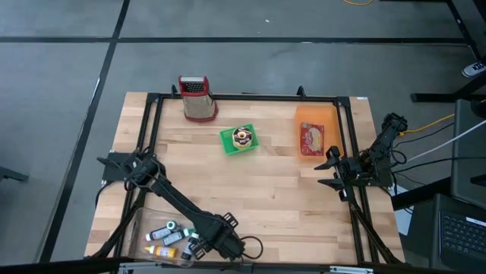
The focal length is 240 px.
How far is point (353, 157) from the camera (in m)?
0.78
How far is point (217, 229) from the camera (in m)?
0.67
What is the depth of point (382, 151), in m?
0.78
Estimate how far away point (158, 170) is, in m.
0.68
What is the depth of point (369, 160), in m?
0.79
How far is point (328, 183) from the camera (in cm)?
81.4
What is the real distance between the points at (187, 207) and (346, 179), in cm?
53.2
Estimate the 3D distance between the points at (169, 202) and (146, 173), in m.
0.11
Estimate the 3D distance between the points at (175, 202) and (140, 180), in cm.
12.2
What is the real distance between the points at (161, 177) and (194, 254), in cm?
30.5
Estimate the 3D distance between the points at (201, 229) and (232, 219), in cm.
21.1
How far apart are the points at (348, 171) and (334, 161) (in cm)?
5.4
